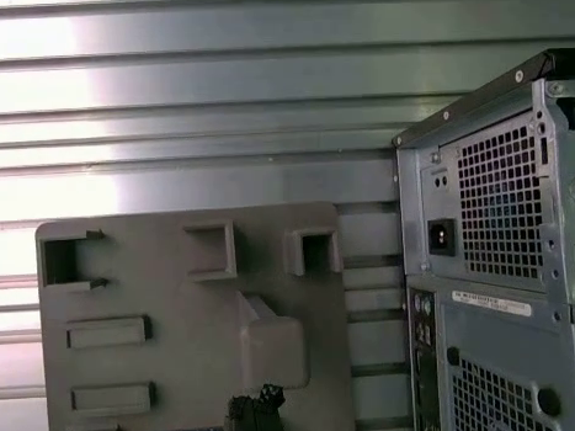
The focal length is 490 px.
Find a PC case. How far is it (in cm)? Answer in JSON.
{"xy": [510, 186], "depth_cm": 24.5}
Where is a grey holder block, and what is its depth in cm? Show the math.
Location: (275, 358)
Endpoints: (241, 343), (304, 339)
Span in the image = sqrt((304 - 241)**2 + (343 - 339)**2) = 63 px
True span ~ 2.7 cm
Distance from the camera = focal length * true span / span in the image = 490 * 2.7 / 63 = 21.0 cm
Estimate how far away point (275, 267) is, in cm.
35.0
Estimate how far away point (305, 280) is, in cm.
35.0
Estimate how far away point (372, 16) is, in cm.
36.4
